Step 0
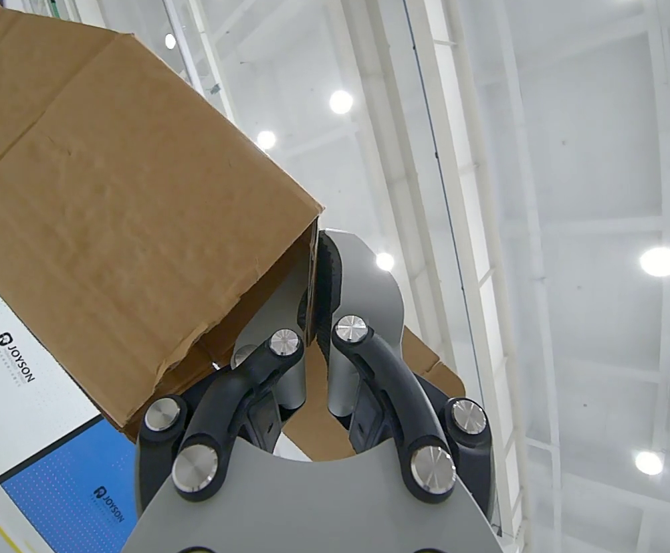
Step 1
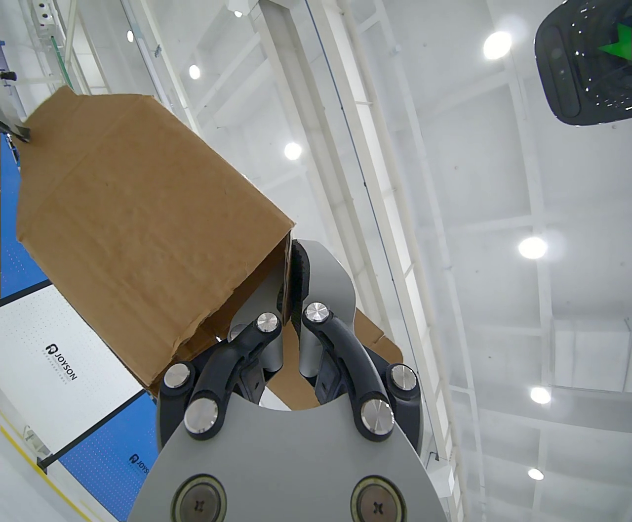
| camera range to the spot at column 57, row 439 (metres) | 1.97 |
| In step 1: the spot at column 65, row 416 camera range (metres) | 2.02 |
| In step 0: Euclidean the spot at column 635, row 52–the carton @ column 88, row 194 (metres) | 4.17 |
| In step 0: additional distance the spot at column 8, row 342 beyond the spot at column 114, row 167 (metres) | 1.98 |
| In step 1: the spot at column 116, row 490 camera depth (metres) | 2.17 |
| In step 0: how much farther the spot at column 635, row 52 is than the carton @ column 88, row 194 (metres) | 2.40 |
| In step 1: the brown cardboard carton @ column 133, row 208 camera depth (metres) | 0.09 |
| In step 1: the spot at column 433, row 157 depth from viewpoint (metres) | 3.44 |
